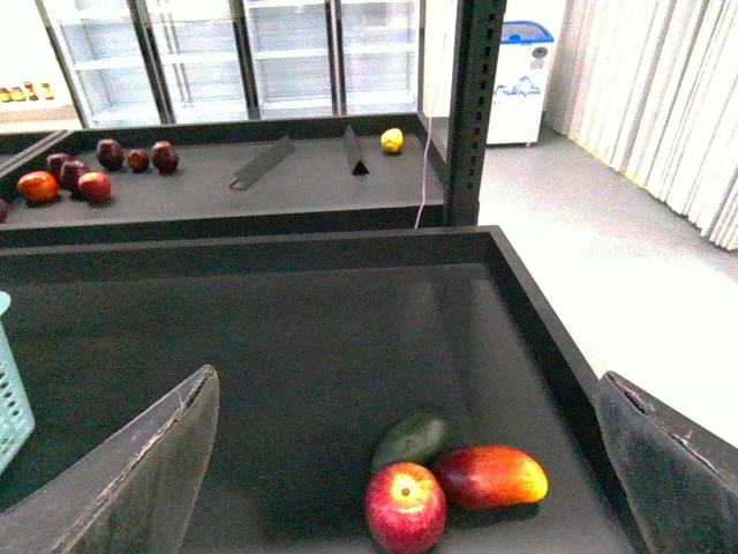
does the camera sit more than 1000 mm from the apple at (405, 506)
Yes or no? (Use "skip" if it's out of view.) No.
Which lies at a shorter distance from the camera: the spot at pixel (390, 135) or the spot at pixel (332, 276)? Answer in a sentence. The spot at pixel (332, 276) is closer.
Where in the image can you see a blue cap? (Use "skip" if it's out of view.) skip
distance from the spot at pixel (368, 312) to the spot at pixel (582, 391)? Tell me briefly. Estimated: 351 mm.
